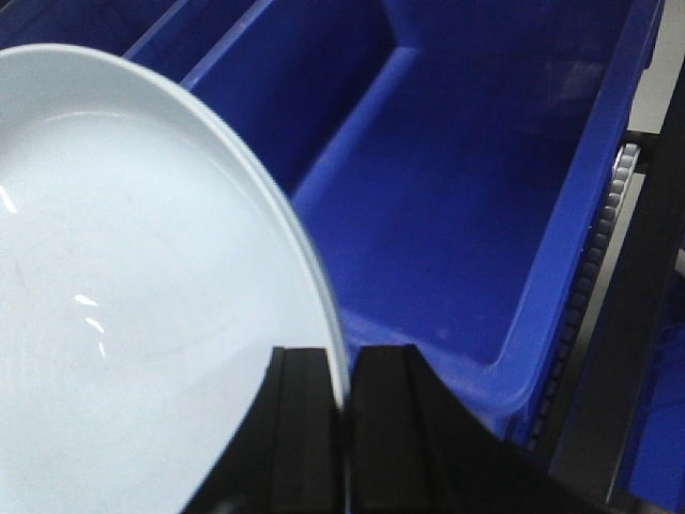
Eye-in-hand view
Looking at this photo, what's the depth of point 262,96, in millimetres? Roughly is fine. Tell me briefly. Looking through the camera, point 262,96 is about 541 millimetres away.
What's the z-distance of point 40,181 from the camera, in millimetres? Roughly is fine. Tell me briefly. Along the camera's viewing axis, point 40,181 is 152 millimetres out.
point 194,367 or point 481,329 nearer to camera
Tell me briefly. Checking point 194,367 against point 481,329, the one with less depth is point 194,367.
what depth is point 393,304 at
In millimetres, please. Roughly is fine. Tell me briefly. Relative to the camera, point 393,304 sits at a depth of 484 millimetres.
Quick one: point 673,261 or point 119,64, which is farther out from the camera? Tell me briefly. From the camera's viewpoint, the farther of point 119,64 and point 673,261 is point 673,261.
